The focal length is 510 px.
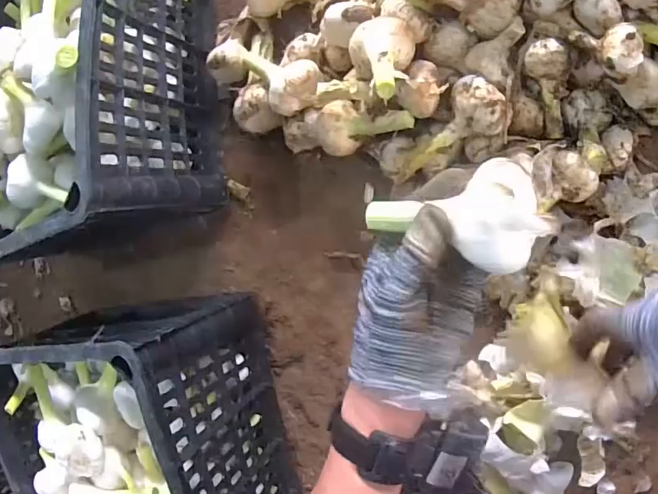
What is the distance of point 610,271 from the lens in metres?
0.41

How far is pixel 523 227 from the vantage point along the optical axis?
24.1 centimetres

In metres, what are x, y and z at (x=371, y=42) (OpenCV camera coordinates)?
(0.027, -0.170, 0.400)

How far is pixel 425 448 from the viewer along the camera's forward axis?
31.8cm

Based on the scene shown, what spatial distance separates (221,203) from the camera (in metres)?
0.54

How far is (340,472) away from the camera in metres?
0.32

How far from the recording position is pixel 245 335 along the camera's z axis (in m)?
0.56

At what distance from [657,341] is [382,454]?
0.615ft

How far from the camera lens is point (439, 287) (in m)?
0.33

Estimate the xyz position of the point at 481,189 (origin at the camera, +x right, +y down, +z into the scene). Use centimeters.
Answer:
(7.6, -2.9, 24.6)

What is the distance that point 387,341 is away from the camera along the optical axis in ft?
0.97

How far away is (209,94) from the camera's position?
56.6cm

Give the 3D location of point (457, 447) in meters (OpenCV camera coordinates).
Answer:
(0.082, 0.135, 0.315)

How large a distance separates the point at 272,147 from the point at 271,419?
30.6 centimetres
